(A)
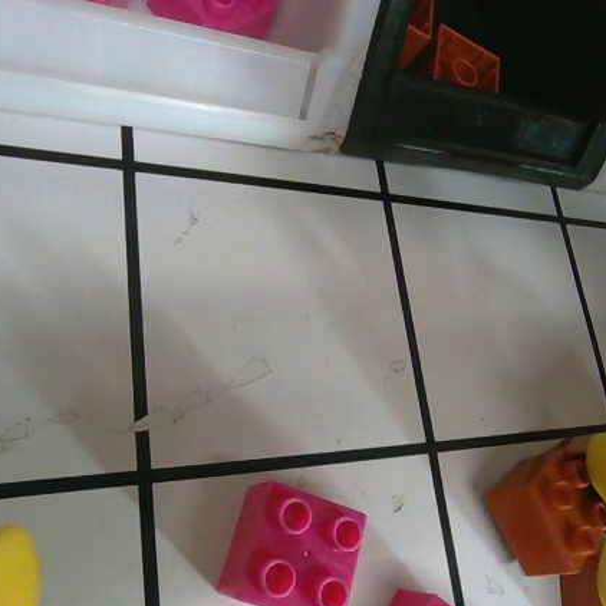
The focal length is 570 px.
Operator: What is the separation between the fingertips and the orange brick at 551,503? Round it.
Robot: Approx. 12 centimeters.
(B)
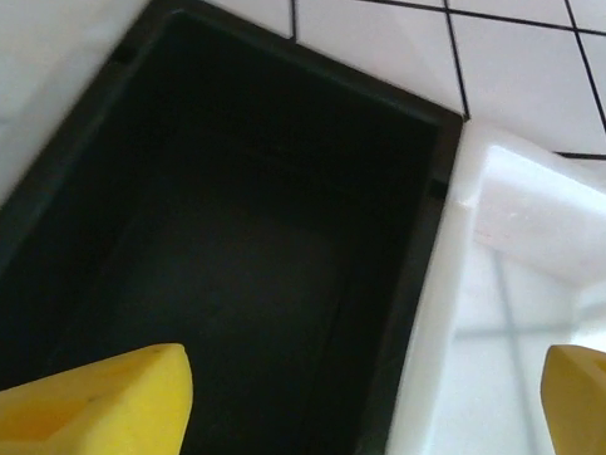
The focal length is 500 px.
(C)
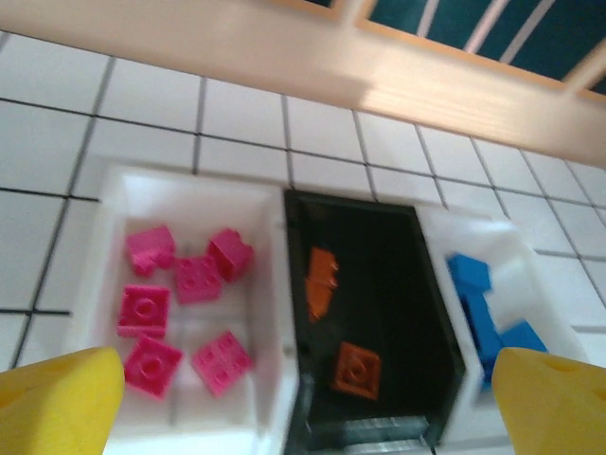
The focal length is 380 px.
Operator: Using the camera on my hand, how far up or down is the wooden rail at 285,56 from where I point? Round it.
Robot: 6 centimeters up.
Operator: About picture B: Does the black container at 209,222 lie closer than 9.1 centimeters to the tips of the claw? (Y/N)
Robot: N.
